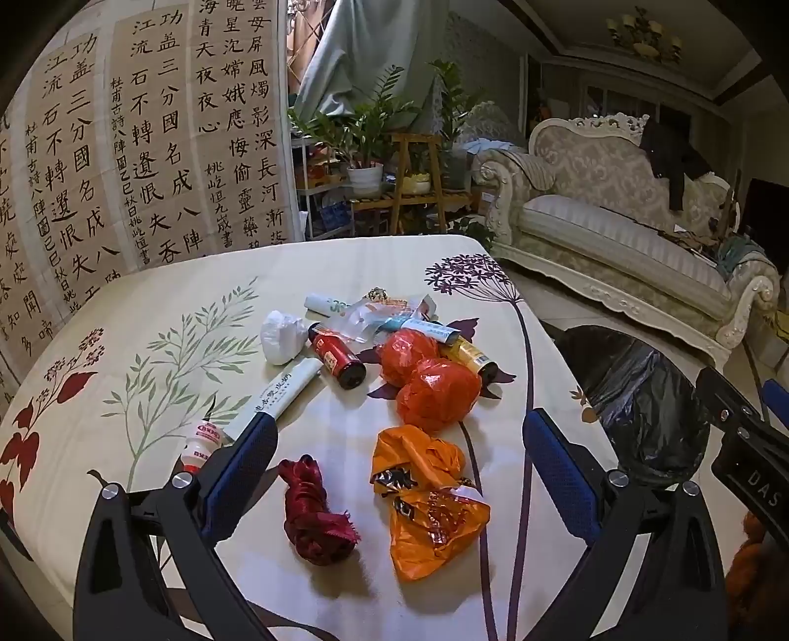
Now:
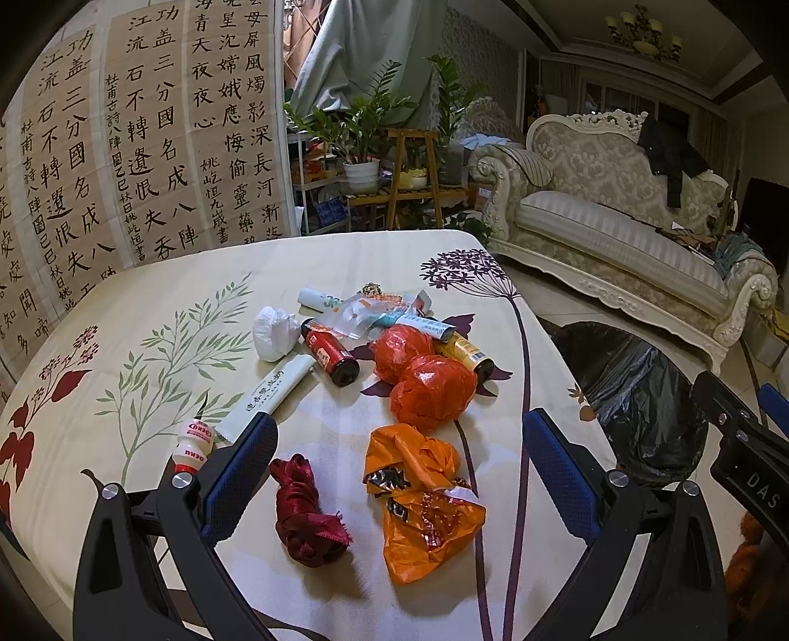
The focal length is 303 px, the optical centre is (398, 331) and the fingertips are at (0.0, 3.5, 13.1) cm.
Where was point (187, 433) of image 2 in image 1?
[196, 435]
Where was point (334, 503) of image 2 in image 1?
[342, 503]
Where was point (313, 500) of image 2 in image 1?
[322, 499]
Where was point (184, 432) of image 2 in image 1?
[192, 434]
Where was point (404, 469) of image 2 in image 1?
[410, 469]
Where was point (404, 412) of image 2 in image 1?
[410, 414]
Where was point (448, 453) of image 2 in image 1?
[453, 453]
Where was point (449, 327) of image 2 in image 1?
[454, 331]
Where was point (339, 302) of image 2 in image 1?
[345, 307]
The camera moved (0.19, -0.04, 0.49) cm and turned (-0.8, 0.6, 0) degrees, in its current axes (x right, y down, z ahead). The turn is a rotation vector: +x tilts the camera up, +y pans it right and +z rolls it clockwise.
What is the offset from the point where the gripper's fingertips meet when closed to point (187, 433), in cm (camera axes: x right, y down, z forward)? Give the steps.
Match in image 1: (196, 435)
Lens distortion: too large to triangulate
Depth by eye ~ 15.3 cm
Right of the camera ~ -13.6 cm
Down from the camera ~ 6.6 cm
From the fingertips = (right, down, depth) - fingertips = (-13.6, 6.6, 15.3) - (0.0, 3.5, 13.1) = (-13.6, 3.1, 2.2) cm
If I closed now, would that point be between the fingertips? no
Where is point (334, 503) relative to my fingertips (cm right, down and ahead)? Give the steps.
Match in image 1: (342, 503)
Lens distortion: too large to triangulate
Depth by eye ~ 15.1 cm
Right of the camera ~ -3.7 cm
Down from the camera ~ 9.8 cm
From the fingertips = (right, down, depth) - fingertips = (-3.7, 9.8, 15.1) - (0.0, 3.5, 13.1) = (-3.7, 6.3, 2.0) cm
If I closed now, would that point be between the fingertips? no
